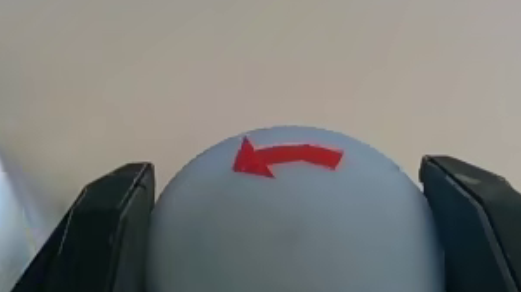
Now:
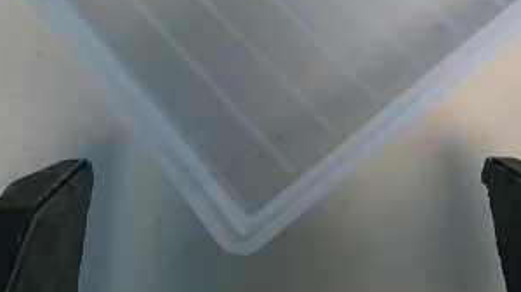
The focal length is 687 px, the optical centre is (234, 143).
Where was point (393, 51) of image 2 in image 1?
out of view
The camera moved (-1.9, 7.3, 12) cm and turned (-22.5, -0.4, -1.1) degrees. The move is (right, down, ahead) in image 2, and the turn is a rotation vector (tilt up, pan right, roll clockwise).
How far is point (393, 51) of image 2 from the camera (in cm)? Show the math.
Same point in image 1: out of view, so can't triangulate
Depth ≈ 16.2 cm
